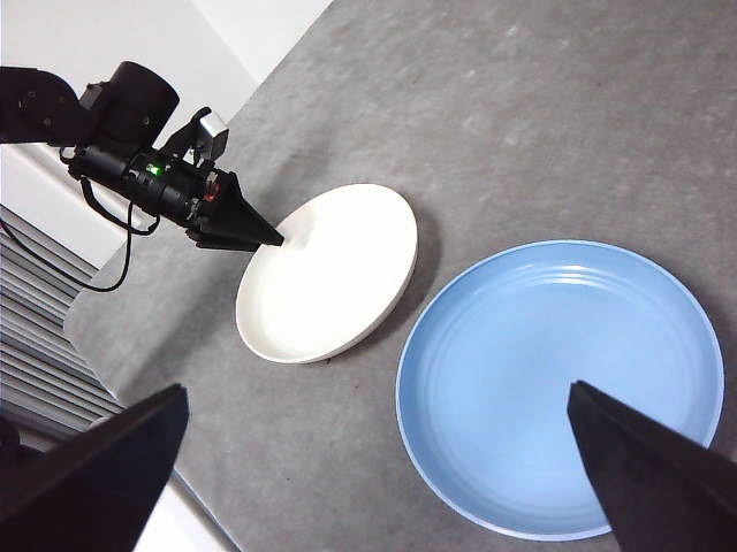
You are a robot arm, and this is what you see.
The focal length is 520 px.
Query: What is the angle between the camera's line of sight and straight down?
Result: 46°
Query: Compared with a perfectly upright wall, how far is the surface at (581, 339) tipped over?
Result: 86°
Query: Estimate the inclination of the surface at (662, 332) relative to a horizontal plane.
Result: 21°
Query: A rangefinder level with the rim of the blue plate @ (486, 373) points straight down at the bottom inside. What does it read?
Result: 19 mm
